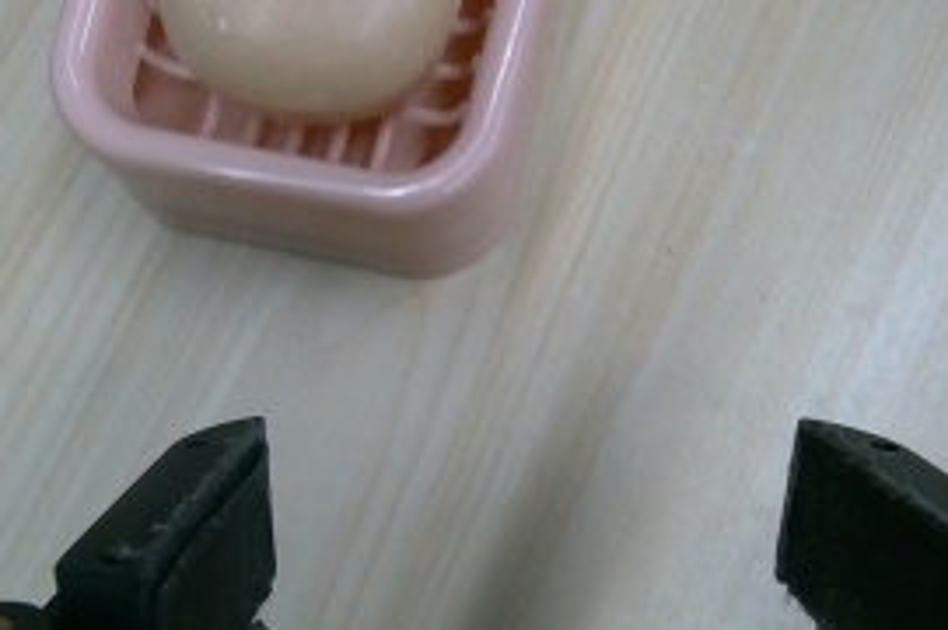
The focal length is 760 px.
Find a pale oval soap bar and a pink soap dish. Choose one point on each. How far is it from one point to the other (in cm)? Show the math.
Pale oval soap bar: at (323, 61), depth ~ 12.6 cm
Pink soap dish: at (383, 190), depth ~ 12.7 cm
Offset across the image ~ 2.3 cm
Depth offset = 12.7 - 12.6 = 0.1 cm
Straight-line distance = sqrt(offset across the image**2 + depth offset**2) = sqrt(2.3**2 + 0.1**2) = 2.3 cm
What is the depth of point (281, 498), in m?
0.158
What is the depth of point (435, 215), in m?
0.130
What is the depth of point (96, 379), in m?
0.162
